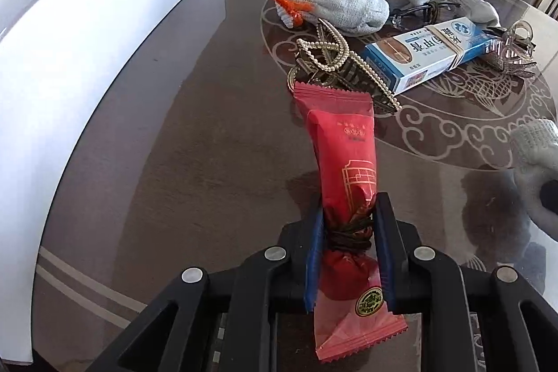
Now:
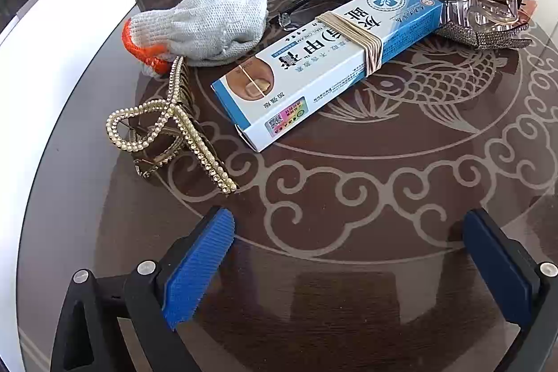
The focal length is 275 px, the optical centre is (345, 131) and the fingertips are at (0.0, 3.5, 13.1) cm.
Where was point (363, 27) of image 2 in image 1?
[453, 40]
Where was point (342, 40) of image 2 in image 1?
[443, 45]
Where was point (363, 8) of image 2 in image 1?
[450, 29]
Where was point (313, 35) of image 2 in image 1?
[426, 37]
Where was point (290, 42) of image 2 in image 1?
[413, 36]
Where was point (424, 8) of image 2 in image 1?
[482, 39]
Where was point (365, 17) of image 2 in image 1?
[452, 35]
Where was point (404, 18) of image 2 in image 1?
[473, 42]
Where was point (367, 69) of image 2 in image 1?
[451, 66]
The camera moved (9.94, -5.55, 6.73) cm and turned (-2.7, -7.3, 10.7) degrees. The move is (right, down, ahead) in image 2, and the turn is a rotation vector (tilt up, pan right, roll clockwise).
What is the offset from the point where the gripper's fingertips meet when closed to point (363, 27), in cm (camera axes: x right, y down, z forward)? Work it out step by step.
Match in image 1: (453, 40)
Lens distortion: too large to triangulate
Depth ~ 14.5 cm
Right of the camera ~ 1.0 cm
Down from the camera ~ -5.8 cm
Offset = (right, down, depth) - fingertips = (1.0, -5.8, 14.5) - (0.0, 3.5, 13.1) = (1.0, -9.3, 1.4) cm
Would closing now pinch that exact spot? no
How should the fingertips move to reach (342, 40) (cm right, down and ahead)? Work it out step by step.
Match in image 1: (443, 45)
Lens distortion: too large to triangulate
Depth ~ 14.0 cm
Right of the camera ~ -0.2 cm
Down from the camera ~ -4.8 cm
Offset = (right, down, depth) - fingertips = (-0.2, -4.8, 14.0) - (0.0, 3.5, 13.1) = (-0.2, -8.3, 0.9) cm
Would closing now pinch that exact spot? no
